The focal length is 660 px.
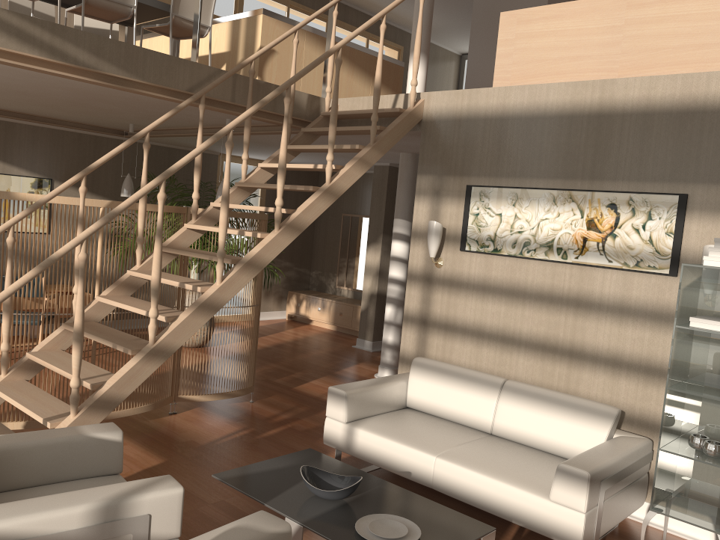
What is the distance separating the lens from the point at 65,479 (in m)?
2.97

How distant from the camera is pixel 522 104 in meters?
4.61

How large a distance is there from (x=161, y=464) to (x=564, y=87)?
3596mm

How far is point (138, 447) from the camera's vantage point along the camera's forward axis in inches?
177

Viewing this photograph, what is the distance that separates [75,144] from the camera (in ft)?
25.4

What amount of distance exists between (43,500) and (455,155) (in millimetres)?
3618

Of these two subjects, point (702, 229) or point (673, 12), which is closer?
point (702, 229)

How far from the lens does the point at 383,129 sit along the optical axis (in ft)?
16.3

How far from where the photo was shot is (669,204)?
13.0ft

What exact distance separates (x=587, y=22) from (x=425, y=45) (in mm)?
2548

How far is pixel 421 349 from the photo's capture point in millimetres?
5183

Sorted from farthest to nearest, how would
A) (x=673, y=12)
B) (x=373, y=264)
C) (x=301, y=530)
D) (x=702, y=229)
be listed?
(x=373, y=264), (x=673, y=12), (x=702, y=229), (x=301, y=530)

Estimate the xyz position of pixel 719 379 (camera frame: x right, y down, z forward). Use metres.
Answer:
(1.91, 0.58, 3.52)

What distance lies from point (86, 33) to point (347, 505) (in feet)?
10.9

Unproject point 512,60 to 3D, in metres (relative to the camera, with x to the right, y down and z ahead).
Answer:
(1.12, -1.54, 4.88)

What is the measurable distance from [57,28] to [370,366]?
4.81 metres

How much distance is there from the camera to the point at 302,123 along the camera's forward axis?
18.9ft

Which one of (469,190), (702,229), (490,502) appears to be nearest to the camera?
(490,502)

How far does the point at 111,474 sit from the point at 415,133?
11.4ft

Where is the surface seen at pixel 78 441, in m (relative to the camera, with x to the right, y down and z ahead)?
(-1.27, 0.78, 3.00)

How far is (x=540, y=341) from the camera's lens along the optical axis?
4509mm

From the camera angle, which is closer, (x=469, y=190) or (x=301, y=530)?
(x=301, y=530)

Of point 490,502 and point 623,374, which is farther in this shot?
point 623,374
